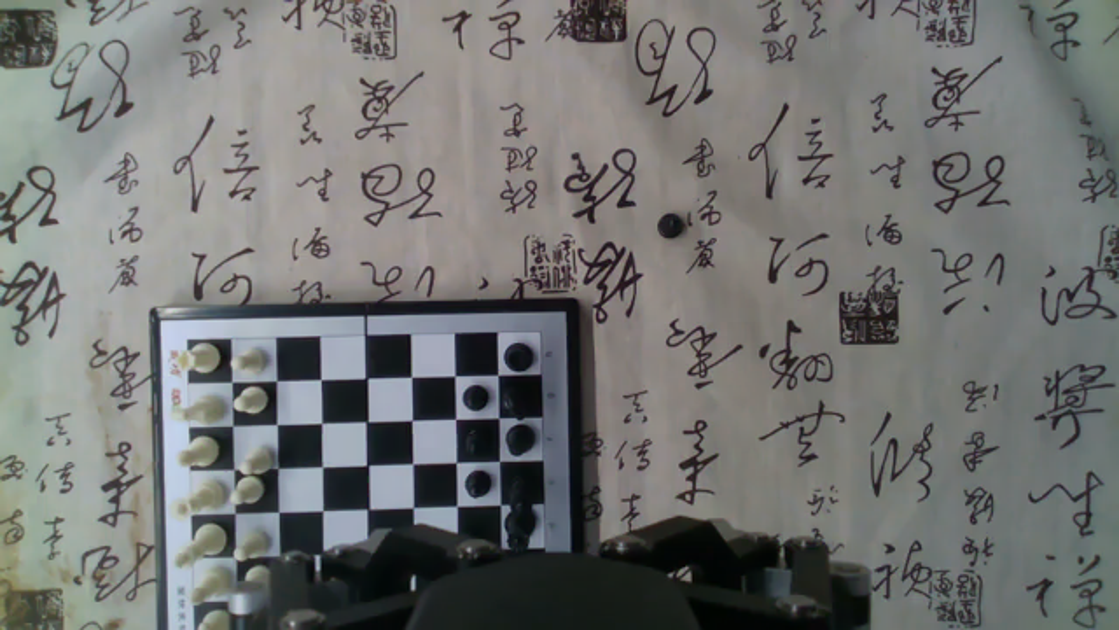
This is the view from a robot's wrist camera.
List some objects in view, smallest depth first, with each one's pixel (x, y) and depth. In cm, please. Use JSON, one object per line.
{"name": "white chess piece", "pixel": [203, 357], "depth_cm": 39.6}
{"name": "white chess piece", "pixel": [207, 408], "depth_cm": 39.7}
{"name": "white chess piece", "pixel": [257, 461], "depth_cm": 39.9}
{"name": "white chess piece", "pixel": [252, 399], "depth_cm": 39.9}
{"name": "white chess piece", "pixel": [203, 450], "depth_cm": 39.9}
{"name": "white chess piece", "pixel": [250, 361], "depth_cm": 40.0}
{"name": "white chess piece", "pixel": [210, 539], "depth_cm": 40.0}
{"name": "white chess piece", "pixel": [247, 490], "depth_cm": 40.1}
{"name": "white chess piece", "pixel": [210, 494], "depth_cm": 40.1}
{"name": "white chess piece", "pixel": [217, 580], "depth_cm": 40.2}
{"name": "black chess piece", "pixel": [478, 483], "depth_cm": 40.6}
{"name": "black chess piece", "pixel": [476, 398], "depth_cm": 40.6}
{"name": "black chess piece", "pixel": [521, 438], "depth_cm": 40.6}
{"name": "black chess piece", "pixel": [518, 357], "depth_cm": 40.6}
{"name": "white chess piece", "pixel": [256, 545], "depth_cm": 40.7}
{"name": "black chess piece", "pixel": [514, 401], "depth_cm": 40.8}
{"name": "black and white chessboard", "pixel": [373, 417], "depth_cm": 40.8}
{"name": "black chess piece", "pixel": [670, 226], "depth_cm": 42.1}

